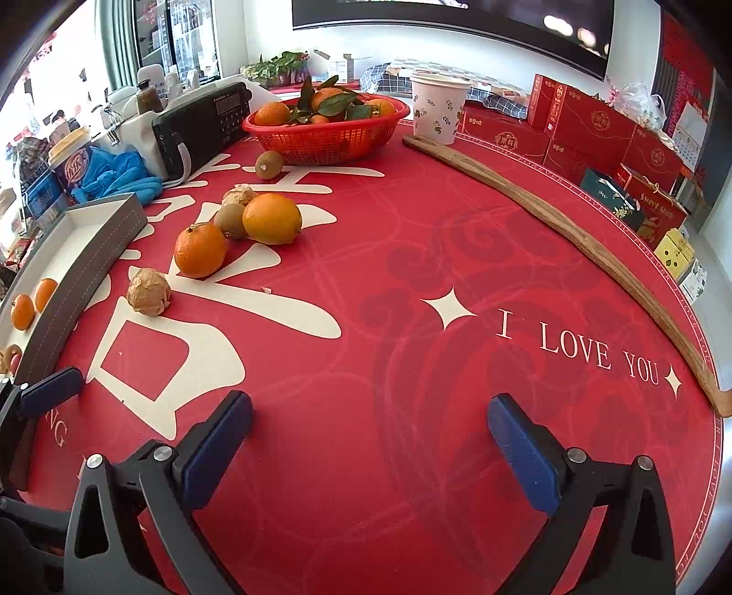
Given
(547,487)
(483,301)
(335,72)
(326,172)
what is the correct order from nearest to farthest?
(547,487) → (483,301) → (326,172) → (335,72)

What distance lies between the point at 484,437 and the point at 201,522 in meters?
0.126

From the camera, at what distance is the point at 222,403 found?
0.092 metres

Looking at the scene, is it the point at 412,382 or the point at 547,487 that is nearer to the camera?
the point at 547,487

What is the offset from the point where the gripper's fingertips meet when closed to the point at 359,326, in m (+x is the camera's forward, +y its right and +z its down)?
(0.007, -0.006, -0.030)

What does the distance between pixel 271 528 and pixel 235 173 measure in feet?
0.970

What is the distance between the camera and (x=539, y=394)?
0.114m

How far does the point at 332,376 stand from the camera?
121 mm

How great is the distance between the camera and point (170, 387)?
0.371 ft

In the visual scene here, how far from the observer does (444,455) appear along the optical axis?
100 millimetres

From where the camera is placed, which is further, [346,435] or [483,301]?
[483,301]

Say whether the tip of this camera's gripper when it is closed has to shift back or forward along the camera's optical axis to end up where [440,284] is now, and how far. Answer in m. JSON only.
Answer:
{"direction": "forward", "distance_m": 0.023}

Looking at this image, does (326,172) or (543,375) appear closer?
(543,375)

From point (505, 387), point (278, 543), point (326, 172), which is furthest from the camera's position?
point (326, 172)

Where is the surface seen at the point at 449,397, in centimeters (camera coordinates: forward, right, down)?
(11.5, 3.5, 3.6)

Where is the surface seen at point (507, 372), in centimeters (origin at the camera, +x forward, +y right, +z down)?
(12.1, 6.6, 2.8)

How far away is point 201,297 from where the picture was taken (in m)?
0.147

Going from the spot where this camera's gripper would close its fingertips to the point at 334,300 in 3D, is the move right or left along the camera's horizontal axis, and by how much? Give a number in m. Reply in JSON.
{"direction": "left", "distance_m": 0.019}

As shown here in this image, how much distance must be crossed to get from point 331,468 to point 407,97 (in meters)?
1.536

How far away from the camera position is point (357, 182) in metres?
0.219

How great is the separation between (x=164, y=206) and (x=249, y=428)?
9.88 inches

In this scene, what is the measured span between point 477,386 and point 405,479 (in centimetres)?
5.2

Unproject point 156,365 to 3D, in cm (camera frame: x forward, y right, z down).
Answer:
(11.9, -11.5, 2.9)

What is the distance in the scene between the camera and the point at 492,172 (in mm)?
227

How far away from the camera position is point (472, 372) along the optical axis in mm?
122

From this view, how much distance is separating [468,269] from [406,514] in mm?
134

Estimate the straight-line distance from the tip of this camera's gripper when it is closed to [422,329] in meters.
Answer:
0.038
